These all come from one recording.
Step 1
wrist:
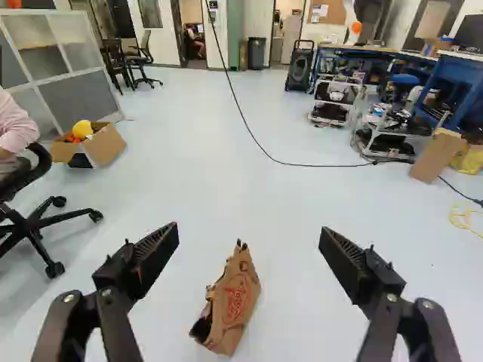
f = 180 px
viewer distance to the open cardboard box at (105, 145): 1.70 meters
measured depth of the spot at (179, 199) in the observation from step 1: 1.42 meters
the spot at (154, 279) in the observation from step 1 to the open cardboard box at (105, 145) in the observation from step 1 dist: 2.07 meters
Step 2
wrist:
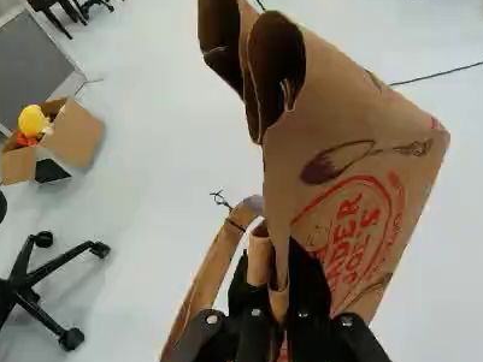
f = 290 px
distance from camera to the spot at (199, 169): 1.59 meters
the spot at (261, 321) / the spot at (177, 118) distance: 1.98 meters
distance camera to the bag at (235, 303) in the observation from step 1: 0.73 meters
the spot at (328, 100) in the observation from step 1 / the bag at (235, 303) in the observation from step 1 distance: 2.68 meters
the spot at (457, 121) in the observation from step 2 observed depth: 1.24 meters
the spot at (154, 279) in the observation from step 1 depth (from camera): 0.14 meters
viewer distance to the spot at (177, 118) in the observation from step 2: 2.00 meters
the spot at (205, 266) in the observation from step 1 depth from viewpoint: 1.02 meters
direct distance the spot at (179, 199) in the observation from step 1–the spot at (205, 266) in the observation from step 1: 0.61 meters
